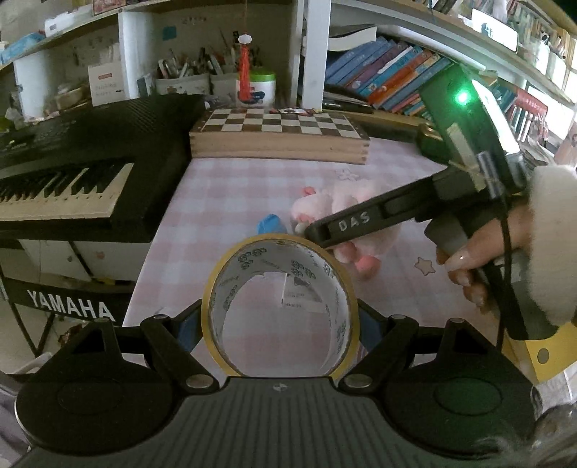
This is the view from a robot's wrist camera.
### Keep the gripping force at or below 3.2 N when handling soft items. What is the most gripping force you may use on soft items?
3.2 N

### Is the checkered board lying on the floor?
No, it's on the table.

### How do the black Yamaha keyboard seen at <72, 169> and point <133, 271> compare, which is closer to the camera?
The black Yamaha keyboard seen at <72, 169>

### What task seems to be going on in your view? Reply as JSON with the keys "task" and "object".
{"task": "handling a soft toy on the table with a hand-held gripper", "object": "pink plush toy"}

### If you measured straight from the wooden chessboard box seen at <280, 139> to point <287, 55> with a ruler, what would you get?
42.1 cm

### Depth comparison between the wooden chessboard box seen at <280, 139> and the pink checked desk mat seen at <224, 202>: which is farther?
The wooden chessboard box

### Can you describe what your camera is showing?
A person's hand holds a black device with a green light over a table with a checked cover, where a pink plush toy lies in front of a chessboard box, with a keyboard to the left and shelves of books and pens behind.

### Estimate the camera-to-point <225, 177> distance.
36.9 cm

